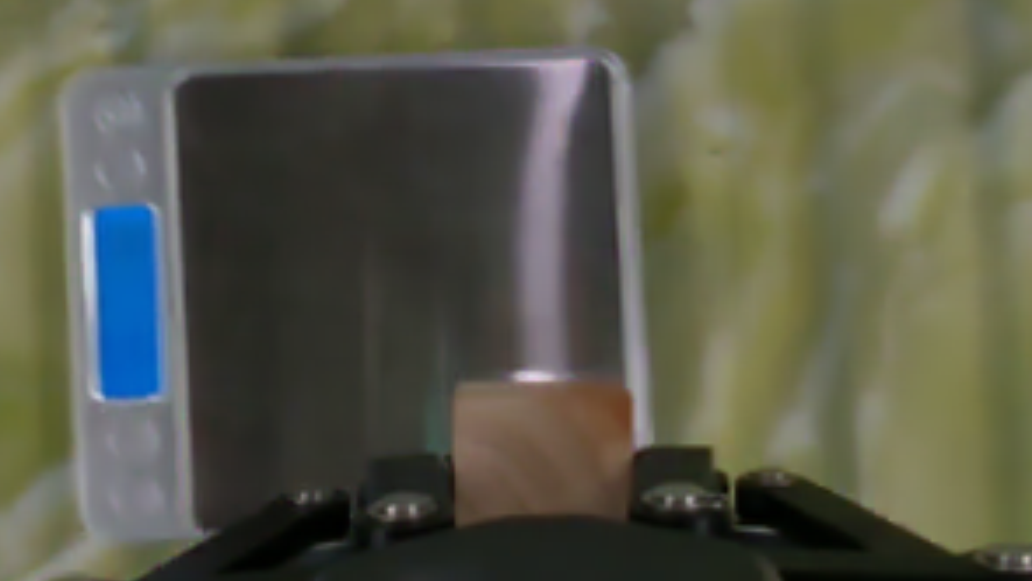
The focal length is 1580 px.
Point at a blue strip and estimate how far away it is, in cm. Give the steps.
Location: (124, 225)
Edge pixels: (123, 207), (129, 399)
Apparent span = √((129 − 123)² + (399 − 207)²) = 192 px
Physical span ≈ 4.3 cm
Depth = focal length × physical span / apparent span = 1580 × 4.3 / 192 = 35.4 cm
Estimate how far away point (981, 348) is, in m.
0.37
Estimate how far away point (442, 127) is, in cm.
35.2
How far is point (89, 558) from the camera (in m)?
0.36
